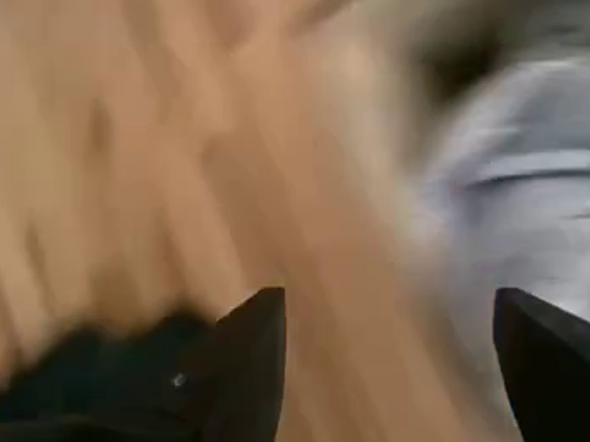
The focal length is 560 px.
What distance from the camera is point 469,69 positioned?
337mm

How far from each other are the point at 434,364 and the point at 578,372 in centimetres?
29.2

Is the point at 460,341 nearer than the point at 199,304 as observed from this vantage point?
Yes

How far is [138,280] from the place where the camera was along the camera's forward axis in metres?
0.444

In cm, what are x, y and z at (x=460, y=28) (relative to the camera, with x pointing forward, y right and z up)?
(33.5, 10.3, 12.0)

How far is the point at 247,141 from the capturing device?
1.314 ft

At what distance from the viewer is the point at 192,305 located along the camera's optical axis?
16.71 inches

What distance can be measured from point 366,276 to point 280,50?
166 millimetres

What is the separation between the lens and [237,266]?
408 millimetres

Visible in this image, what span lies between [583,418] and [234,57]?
0.369 m

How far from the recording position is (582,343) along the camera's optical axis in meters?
0.077

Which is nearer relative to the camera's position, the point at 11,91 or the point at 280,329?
the point at 280,329

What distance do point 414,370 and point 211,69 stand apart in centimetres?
25.4

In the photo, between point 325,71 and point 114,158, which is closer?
point 325,71

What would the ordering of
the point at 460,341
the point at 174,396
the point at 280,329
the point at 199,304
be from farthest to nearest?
the point at 199,304 → the point at 460,341 → the point at 280,329 → the point at 174,396

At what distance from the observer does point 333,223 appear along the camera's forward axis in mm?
376

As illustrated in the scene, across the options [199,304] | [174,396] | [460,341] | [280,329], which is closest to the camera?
[174,396]

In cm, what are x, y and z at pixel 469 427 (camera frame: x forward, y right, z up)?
(34.4, 11.1, -13.1)

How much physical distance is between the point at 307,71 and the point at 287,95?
2.2 cm

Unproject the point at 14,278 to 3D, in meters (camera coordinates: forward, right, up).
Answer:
(0.498, -0.237, -0.049)

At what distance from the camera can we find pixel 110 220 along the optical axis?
453 mm

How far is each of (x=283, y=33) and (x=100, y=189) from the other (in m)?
0.192

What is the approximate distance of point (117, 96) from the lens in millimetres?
446
